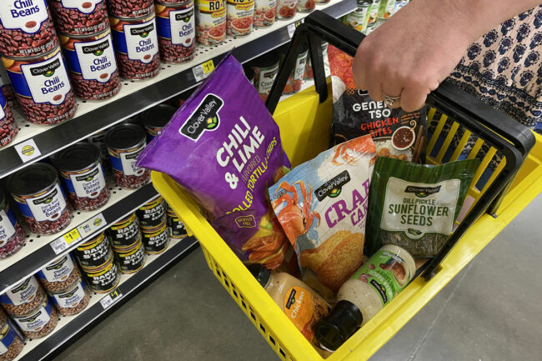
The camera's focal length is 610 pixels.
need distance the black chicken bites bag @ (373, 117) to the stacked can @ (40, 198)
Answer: Around 483 mm, point to point.
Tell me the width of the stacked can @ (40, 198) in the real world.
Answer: It's about 66 mm across.
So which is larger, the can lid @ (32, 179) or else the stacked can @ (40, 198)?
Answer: I think the stacked can.
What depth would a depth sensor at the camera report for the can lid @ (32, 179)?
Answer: I'd estimate 870 mm.
